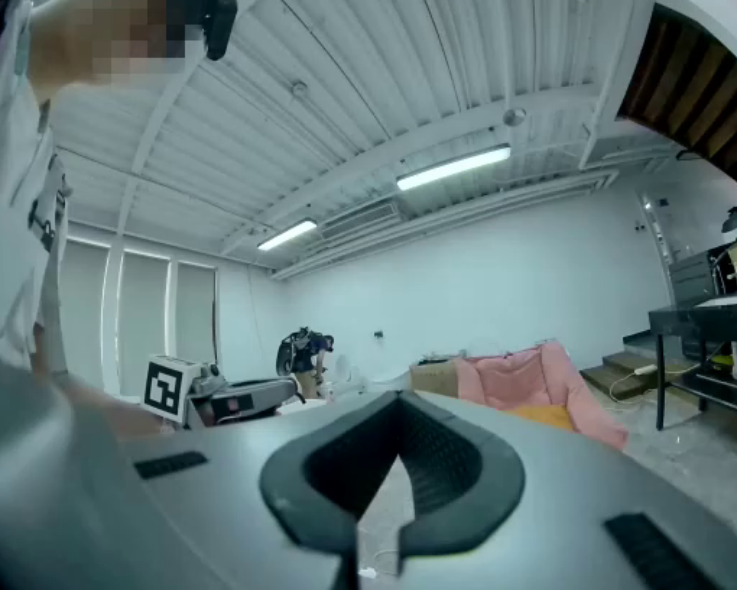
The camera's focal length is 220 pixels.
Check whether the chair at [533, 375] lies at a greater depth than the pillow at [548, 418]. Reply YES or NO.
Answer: YES.
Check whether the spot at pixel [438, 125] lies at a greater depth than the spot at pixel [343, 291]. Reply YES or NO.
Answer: NO.
